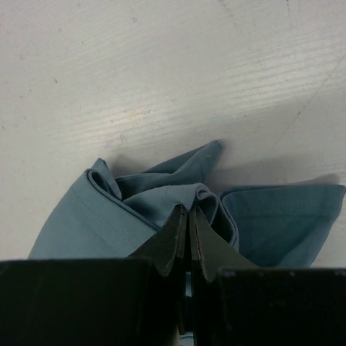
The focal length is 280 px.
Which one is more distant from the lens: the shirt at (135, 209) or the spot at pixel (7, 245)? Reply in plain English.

Checking the shirt at (135, 209) against the spot at pixel (7, 245), the farther from the camera turns out to be the spot at pixel (7, 245).

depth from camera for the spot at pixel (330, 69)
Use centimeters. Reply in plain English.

In camera coordinates, the spot at pixel (330, 69) has a depth of 17.7 cm.

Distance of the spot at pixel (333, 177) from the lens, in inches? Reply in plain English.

From the viewpoint of this photo, the spot at pixel (333, 177) is 7.5 in away.

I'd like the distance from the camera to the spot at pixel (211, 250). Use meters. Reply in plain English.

Relative to the camera, the spot at pixel (211, 250) sits at a depth of 0.086 m.

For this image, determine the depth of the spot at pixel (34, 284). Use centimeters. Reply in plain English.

Measured from the camera, the spot at pixel (34, 284) is 3.3 cm away.

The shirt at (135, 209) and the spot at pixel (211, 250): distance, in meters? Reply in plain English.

The shirt at (135, 209) and the spot at pixel (211, 250) sit about 0.124 m from each other.

